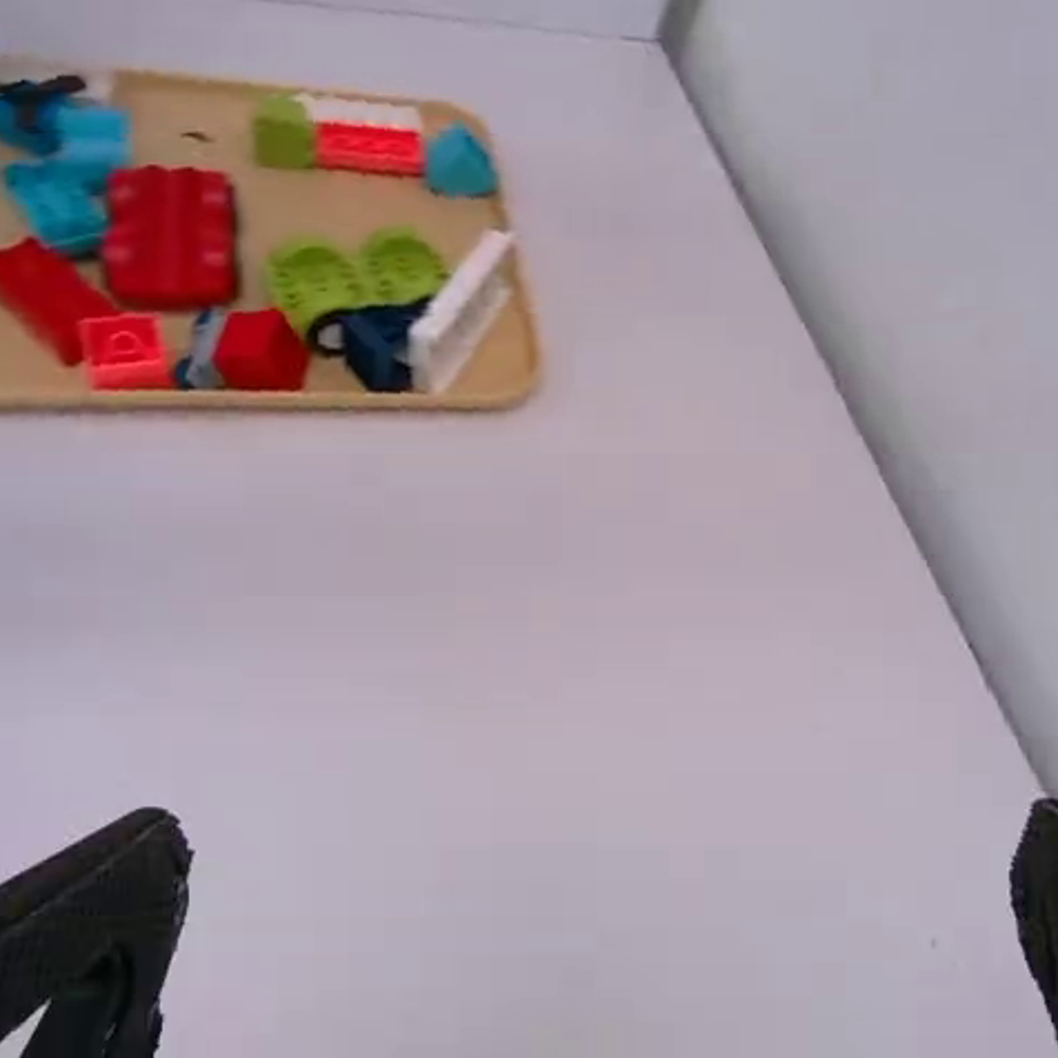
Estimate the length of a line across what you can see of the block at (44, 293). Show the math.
True size ≈ 3.4 cm
Opposite edges: (20, 319), (71, 266)
Size in pixels = √((71 - 20)² + (319 - 266)²) = 74 px
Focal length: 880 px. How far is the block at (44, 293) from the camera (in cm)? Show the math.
Distance from the camera = focal length × true size / size in pixels = 880 × 3.4 / 74 = 40.4 cm
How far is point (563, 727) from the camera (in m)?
0.362
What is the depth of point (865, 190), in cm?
52.7
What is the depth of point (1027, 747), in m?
0.431
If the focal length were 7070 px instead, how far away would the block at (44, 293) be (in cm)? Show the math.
Distance from the camera = focal length × true size / size in pixels = 7070 × 3.4 / 74 = 324.8 cm
